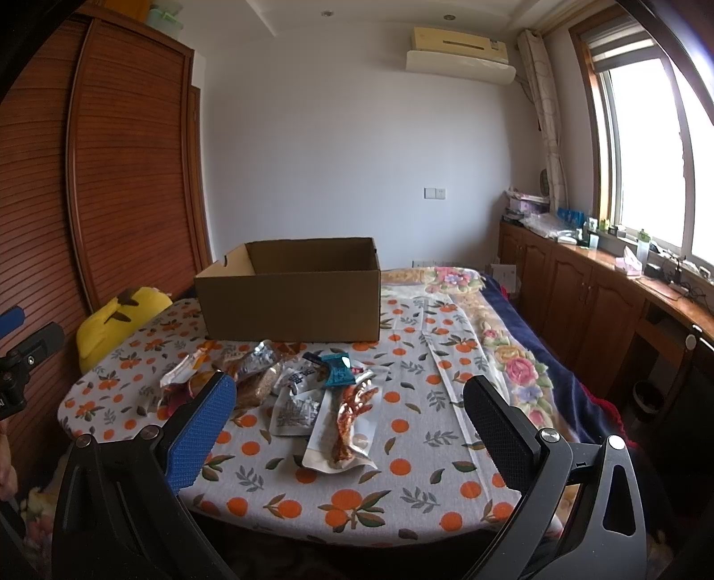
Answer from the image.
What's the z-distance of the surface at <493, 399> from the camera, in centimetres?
8.3 centimetres
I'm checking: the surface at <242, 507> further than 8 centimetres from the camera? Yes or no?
Yes
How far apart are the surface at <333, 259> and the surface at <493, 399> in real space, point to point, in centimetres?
55.5 centimetres
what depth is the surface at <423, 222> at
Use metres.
2.083 metres
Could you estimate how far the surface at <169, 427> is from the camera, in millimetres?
64 millimetres
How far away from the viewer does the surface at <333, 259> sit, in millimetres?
618 millimetres
